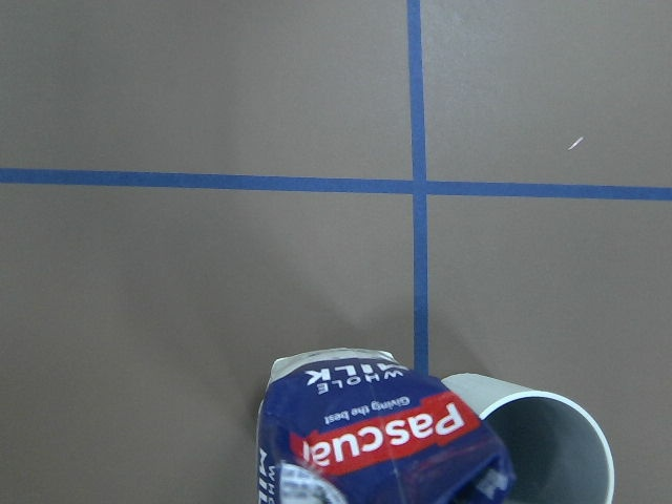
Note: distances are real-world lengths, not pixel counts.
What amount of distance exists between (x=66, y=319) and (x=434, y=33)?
326 millimetres

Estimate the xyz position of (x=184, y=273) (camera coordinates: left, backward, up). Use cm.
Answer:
(10.2, -32.9, -1.3)

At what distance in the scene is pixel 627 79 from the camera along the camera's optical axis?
1.219 feet

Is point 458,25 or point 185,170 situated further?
point 458,25

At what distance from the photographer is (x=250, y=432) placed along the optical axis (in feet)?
1.060

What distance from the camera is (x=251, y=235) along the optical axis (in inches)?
13.19

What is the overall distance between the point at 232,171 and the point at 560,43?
0.264m

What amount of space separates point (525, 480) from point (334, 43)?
1.053ft

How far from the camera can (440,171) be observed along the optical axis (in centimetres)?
35.1

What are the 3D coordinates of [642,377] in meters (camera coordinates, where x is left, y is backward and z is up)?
(-0.220, -0.351, -0.088)

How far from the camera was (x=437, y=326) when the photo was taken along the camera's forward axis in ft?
1.118

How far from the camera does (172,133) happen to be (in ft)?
1.104

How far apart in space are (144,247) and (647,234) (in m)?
0.361

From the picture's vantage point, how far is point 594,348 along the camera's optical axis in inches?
13.77

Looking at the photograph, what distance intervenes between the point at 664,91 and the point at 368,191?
0.245 metres

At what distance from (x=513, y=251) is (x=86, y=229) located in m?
0.295

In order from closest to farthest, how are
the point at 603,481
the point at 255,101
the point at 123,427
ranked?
1. the point at 603,481
2. the point at 123,427
3. the point at 255,101

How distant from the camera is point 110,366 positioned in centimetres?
31.9

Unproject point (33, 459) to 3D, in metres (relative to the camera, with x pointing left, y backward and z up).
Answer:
(0.193, -0.309, -0.130)

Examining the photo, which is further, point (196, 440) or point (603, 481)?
point (196, 440)

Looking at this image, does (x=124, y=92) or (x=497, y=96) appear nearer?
(x=124, y=92)

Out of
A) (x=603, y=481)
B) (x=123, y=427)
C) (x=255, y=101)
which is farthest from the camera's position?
(x=255, y=101)

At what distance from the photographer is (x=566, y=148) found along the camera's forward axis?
0.362 m
